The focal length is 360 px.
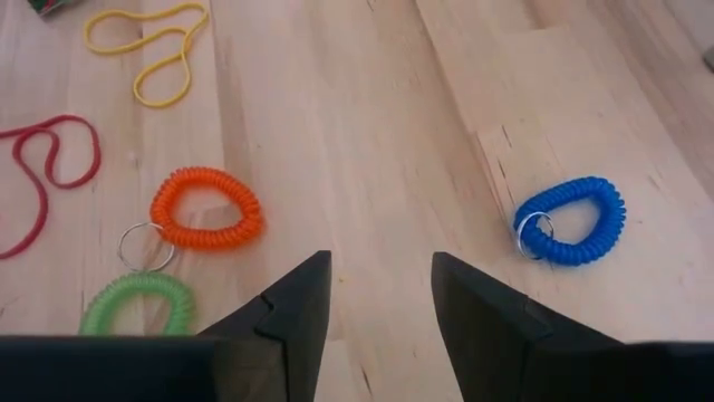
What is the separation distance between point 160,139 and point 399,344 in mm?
173

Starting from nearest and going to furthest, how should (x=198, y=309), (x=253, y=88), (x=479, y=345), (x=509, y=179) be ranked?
(x=479, y=345) < (x=198, y=309) < (x=509, y=179) < (x=253, y=88)

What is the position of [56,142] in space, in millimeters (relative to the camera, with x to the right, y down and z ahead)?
(-172, -35, 207)

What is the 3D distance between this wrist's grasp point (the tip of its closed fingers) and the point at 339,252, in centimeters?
7.5

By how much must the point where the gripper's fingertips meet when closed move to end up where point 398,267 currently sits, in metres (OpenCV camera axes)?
(0.012, 0.013, 0.069)

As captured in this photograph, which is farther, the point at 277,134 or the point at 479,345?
the point at 277,134

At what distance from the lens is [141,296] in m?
0.173

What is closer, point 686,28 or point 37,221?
point 37,221

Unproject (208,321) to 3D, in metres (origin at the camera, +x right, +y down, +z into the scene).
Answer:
(-0.069, 0.056, 0.170)

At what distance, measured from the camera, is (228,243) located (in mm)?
177

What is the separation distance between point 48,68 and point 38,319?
15.9 centimetres

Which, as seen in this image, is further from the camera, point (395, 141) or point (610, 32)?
point (610, 32)

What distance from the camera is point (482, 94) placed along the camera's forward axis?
21.6cm

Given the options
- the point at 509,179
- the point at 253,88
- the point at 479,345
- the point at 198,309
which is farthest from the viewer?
the point at 253,88

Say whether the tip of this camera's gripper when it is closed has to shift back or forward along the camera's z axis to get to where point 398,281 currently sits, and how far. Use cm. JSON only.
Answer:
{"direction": "forward", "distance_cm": 6.7}

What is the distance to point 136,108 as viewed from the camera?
0.216 meters

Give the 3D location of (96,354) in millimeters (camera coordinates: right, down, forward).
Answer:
(-24, 14, 34)

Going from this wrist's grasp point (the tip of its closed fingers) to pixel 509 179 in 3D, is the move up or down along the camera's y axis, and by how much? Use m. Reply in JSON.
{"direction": "up", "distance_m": 0.032}

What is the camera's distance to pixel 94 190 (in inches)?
7.73

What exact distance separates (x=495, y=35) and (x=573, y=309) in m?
0.173

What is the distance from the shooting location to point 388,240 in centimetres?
18.4

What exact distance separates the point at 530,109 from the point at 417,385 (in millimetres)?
164

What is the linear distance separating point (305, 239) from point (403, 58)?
130mm

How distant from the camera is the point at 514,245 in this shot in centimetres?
18.2

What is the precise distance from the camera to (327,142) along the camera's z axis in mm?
205

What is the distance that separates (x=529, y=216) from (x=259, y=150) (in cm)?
14.7

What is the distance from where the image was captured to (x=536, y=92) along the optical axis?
0.711ft
